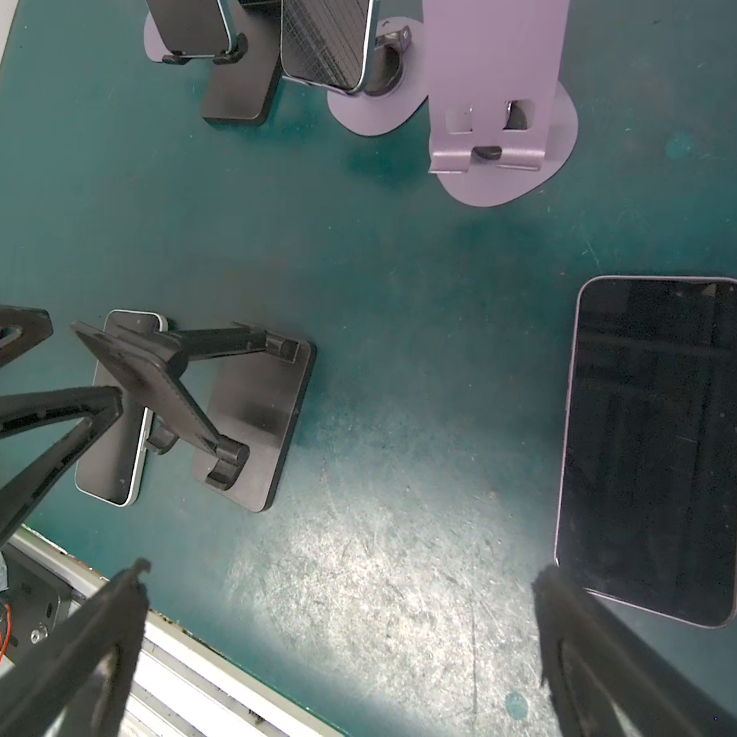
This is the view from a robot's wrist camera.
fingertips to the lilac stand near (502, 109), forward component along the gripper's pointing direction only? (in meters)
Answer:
Something like 0.169 meters.
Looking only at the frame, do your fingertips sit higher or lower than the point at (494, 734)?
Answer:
In the frame, the fingertips appear higher than the point at (494, 734).
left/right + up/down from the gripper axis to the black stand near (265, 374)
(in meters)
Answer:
It's 0.050 meters left and 0.055 meters down in the gripper's frame.
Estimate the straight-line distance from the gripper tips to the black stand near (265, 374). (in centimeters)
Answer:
I estimate 20.9 centimeters.
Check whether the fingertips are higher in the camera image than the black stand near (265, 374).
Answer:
No.
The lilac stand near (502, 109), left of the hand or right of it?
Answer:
Right!
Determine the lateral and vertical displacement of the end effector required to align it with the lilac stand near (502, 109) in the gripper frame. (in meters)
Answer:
In gripper coordinates, pointing the fingers straight at the lilac stand near (502, 109) calls for a shift of 0.081 meters right and 0.097 meters up.
